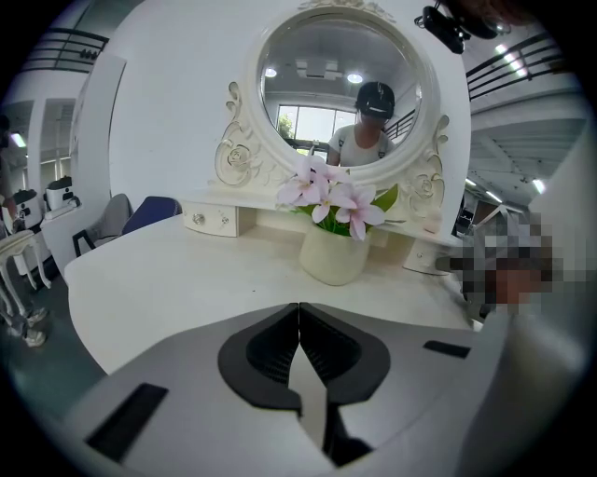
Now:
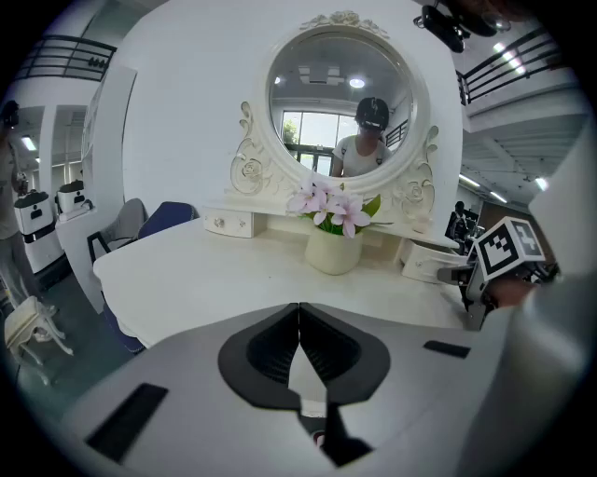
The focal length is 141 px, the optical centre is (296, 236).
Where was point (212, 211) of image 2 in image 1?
[191, 206]
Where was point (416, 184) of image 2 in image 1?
[426, 178]
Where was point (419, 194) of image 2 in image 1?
[429, 188]
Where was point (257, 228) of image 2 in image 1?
[244, 226]
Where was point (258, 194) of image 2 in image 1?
[246, 185]
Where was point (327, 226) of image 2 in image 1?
[329, 224]
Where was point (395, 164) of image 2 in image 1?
[402, 155]
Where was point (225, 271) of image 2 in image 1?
[199, 281]
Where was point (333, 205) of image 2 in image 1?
[338, 196]
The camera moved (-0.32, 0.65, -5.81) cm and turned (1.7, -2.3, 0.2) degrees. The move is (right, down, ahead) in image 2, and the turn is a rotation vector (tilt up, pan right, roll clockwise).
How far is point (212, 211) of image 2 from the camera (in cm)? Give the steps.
Same point in image 1: (191, 206)
Lens distortion: too large to triangulate
Estimated depth ~ 35.9 cm
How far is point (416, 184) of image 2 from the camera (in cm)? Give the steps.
Same point in image 1: (426, 178)
Lens distortion: too large to triangulate
Estimated depth ~ 32.1 cm
